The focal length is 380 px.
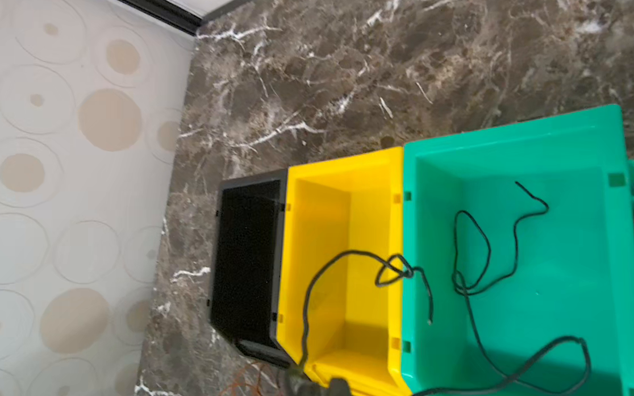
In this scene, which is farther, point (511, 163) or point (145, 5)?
point (145, 5)

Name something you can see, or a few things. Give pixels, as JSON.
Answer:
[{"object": "thin black cable", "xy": [470, 282]}]

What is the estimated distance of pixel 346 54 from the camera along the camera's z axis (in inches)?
16.75

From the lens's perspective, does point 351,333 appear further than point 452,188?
Yes

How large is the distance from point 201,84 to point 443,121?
19.06 inches

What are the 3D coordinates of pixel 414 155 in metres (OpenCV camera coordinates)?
(0.065, -0.027, 0.252)

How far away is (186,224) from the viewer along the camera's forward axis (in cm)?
64.5

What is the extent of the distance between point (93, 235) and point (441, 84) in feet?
2.104

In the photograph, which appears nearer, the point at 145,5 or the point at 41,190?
the point at 41,190

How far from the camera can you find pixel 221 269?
16.36 inches

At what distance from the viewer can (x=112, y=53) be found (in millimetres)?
692

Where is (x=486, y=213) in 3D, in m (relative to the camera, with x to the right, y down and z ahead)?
(0.129, 0.010, 0.288)

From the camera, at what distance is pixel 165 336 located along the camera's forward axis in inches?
25.28

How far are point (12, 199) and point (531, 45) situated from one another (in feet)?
2.392

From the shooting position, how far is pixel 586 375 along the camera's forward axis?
0.234 m

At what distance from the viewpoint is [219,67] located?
636 millimetres

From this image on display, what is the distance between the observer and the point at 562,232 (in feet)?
0.826

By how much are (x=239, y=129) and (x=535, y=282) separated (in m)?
0.430
